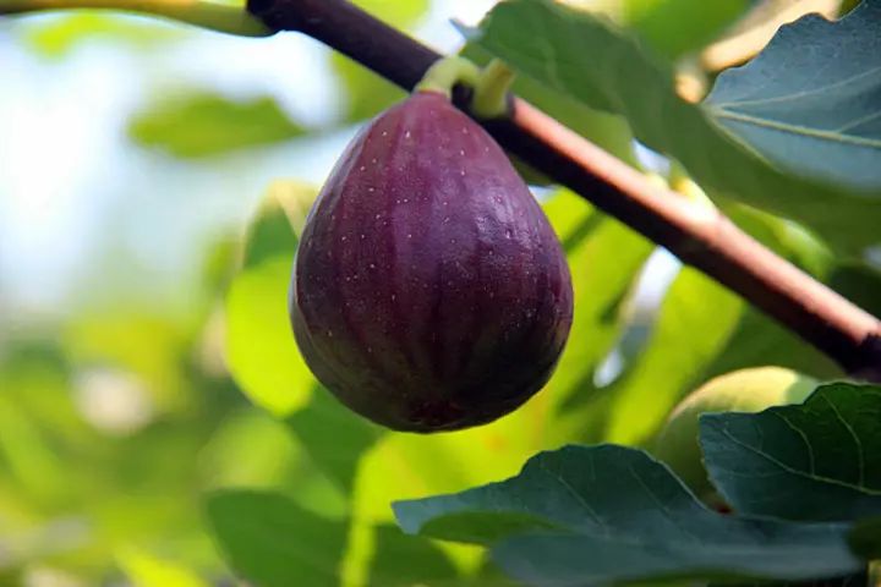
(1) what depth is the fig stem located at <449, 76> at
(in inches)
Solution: 15.9 inches
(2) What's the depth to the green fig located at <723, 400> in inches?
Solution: 17.1 inches
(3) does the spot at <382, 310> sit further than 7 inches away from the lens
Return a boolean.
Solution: True
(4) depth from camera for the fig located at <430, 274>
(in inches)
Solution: 14.7 inches
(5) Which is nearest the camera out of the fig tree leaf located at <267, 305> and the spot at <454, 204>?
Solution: The spot at <454, 204>
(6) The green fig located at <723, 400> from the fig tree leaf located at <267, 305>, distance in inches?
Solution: 4.5 inches
